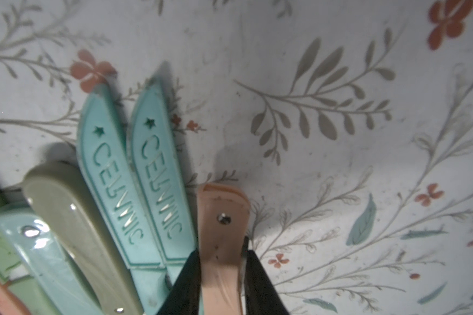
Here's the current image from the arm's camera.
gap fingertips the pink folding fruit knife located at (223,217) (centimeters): 3.2
